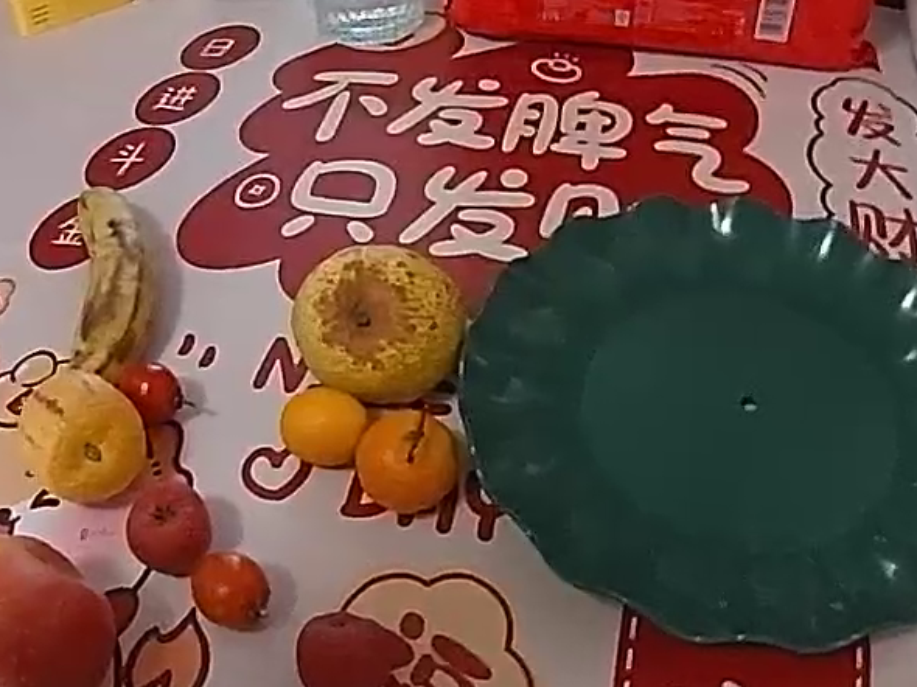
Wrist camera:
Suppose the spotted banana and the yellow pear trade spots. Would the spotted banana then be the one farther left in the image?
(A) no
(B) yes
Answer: A
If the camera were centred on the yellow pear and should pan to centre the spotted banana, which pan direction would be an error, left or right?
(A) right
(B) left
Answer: A
